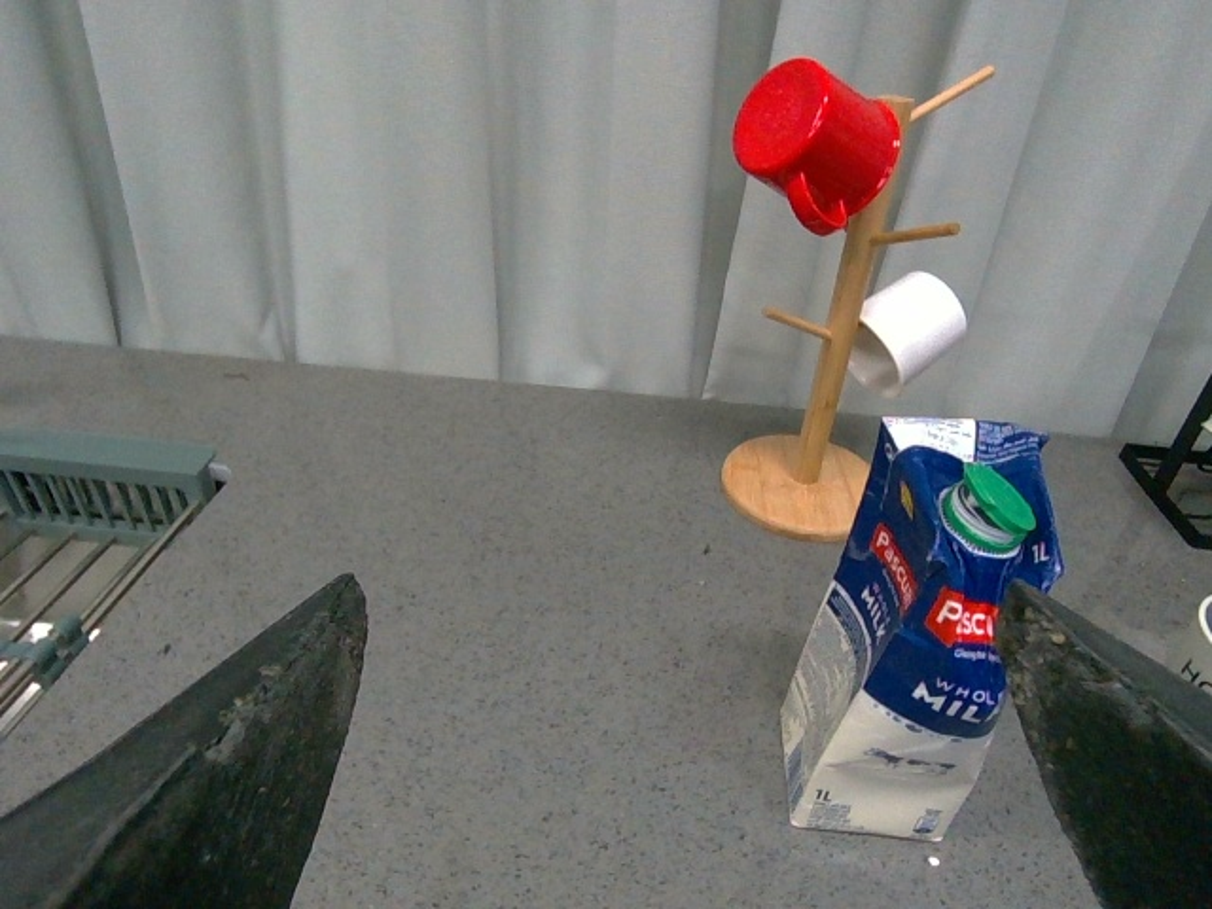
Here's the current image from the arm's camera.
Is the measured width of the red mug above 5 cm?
Yes
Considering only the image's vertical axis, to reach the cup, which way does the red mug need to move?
Down
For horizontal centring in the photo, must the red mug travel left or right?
Left
